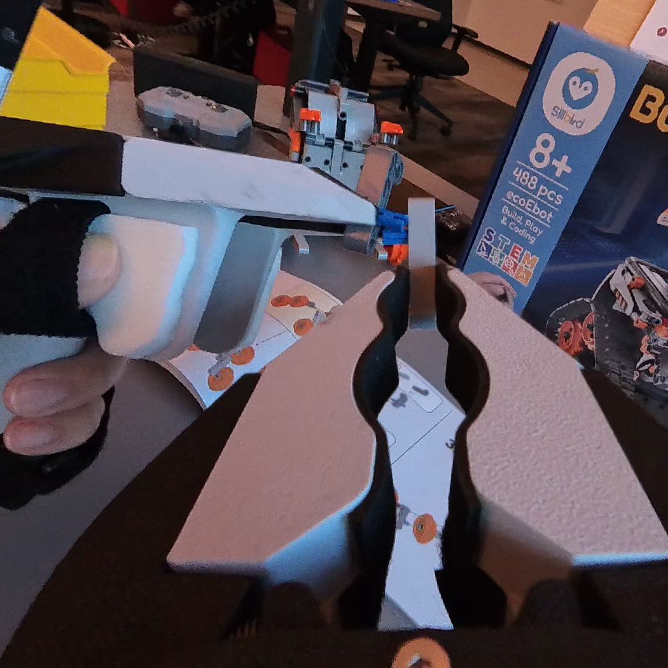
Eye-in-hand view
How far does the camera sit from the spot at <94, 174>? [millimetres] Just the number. 141
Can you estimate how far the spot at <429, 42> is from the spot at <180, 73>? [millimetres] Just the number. 2823
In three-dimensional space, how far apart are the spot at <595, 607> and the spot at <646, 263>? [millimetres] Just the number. 281
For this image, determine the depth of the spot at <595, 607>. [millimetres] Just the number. 57
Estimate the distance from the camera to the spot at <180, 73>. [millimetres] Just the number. 599
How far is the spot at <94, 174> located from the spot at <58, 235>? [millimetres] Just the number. 18
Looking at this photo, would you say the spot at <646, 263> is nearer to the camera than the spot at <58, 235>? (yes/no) no
